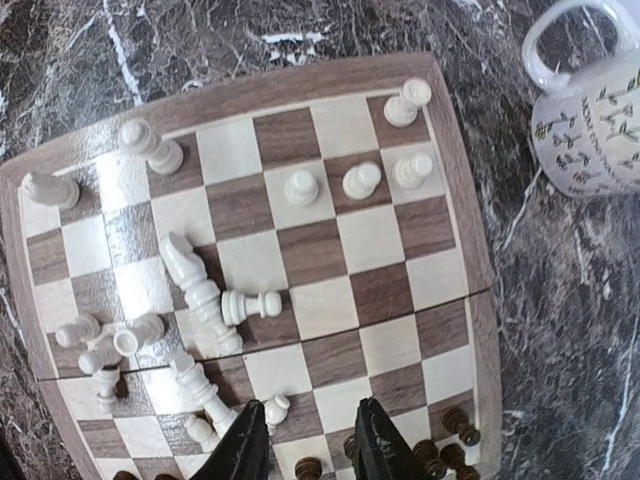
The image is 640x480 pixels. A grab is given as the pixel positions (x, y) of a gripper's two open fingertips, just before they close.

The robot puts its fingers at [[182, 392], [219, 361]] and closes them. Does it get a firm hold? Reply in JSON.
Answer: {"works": true}

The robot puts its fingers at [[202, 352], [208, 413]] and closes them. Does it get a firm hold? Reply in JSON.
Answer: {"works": false, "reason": "finger_hits_object"}

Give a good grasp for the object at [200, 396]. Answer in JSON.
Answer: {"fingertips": [[181, 399], [231, 368]]}

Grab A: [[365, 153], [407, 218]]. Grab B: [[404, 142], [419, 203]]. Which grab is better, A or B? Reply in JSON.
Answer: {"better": "B", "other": "slips"}

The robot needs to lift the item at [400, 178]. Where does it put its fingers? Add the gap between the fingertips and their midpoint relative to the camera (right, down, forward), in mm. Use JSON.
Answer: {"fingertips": [[387, 142], [424, 207]], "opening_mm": 38, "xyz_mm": [48, -33, 166]}

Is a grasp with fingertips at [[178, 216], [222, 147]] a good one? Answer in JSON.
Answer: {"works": false, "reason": "misses"}

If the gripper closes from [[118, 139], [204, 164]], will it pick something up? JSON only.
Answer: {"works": true}

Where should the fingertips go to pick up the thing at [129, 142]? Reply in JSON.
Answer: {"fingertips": [[137, 186], [181, 120]]}

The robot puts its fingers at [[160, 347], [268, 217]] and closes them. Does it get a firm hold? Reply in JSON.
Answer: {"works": false, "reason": "blocked"}

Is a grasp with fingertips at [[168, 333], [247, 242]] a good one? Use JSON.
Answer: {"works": false, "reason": "blocked"}

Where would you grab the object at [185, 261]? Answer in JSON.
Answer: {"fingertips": [[173, 308], [252, 261]]}

